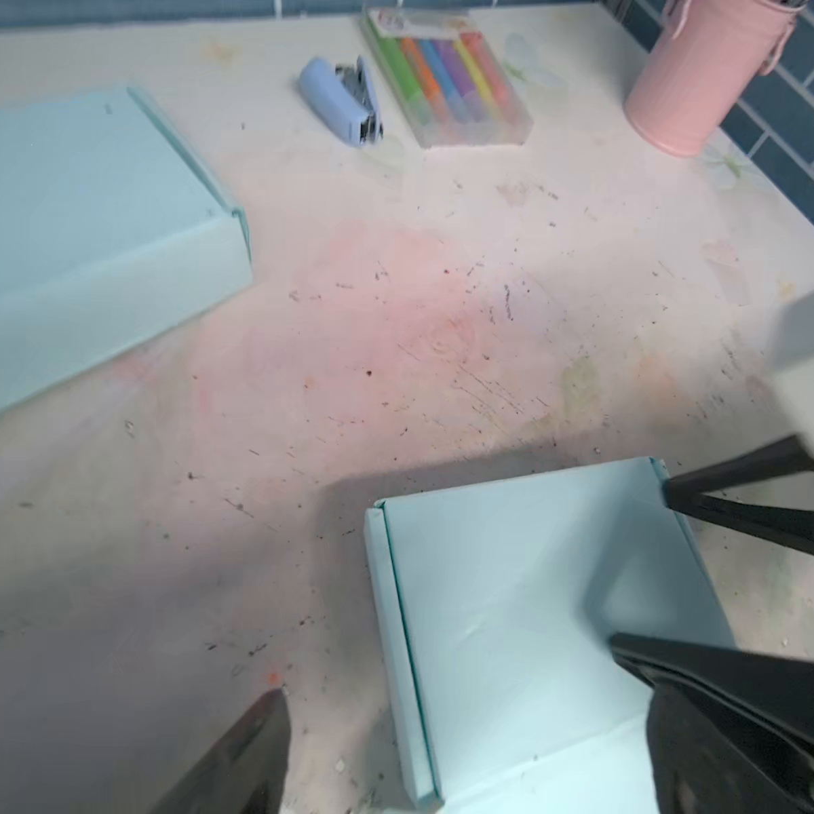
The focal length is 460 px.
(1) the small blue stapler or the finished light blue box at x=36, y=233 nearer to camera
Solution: the finished light blue box
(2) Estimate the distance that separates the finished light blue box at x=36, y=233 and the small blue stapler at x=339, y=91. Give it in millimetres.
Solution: 213 mm
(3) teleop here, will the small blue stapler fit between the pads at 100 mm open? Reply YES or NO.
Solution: YES
